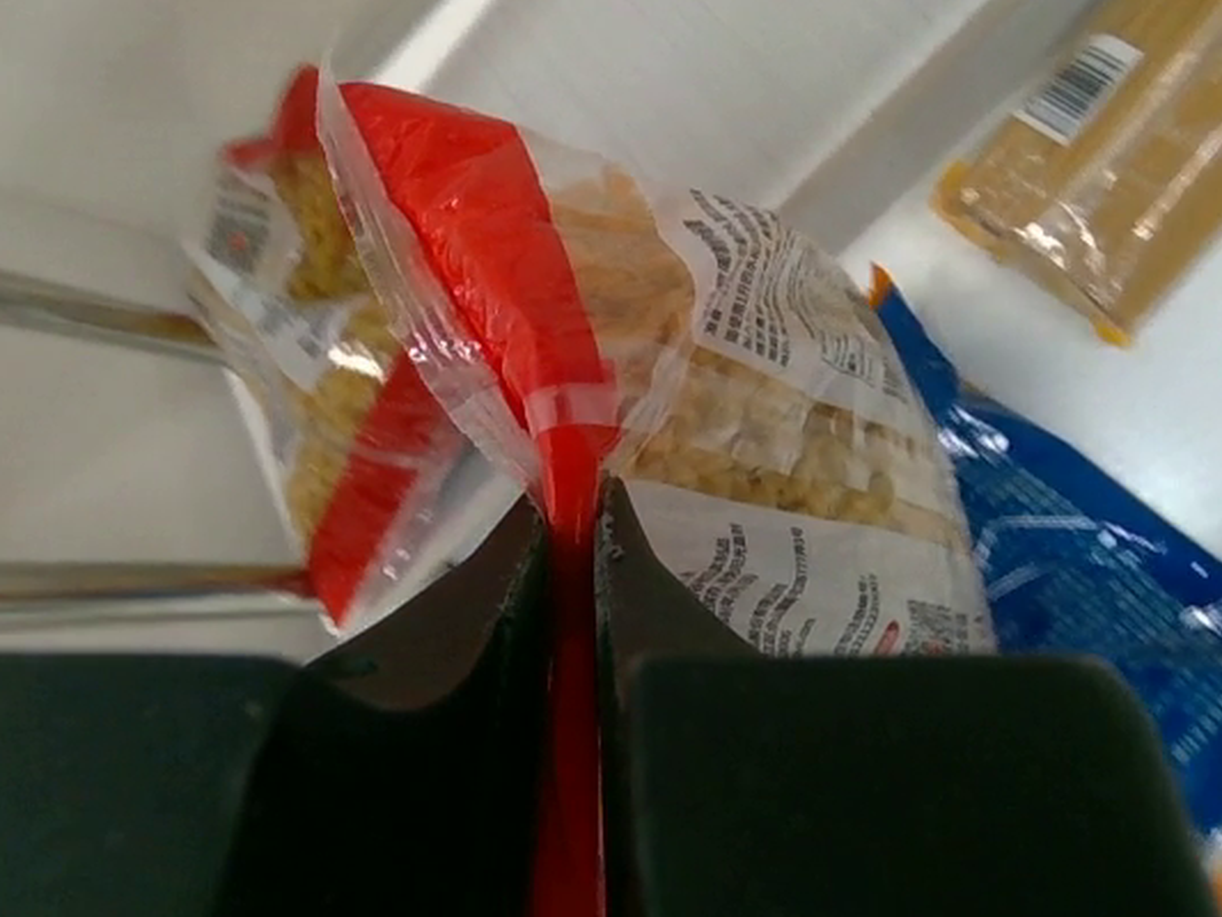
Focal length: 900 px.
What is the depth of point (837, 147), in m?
0.324
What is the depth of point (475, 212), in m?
0.147
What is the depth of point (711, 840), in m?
0.030
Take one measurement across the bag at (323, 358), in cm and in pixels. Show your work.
Physical span ≈ 20.0 cm
Edge pixels: (237, 142), (407, 568)
Span in the image = √((407 - 237)² + (568 - 142)²) = 459 px
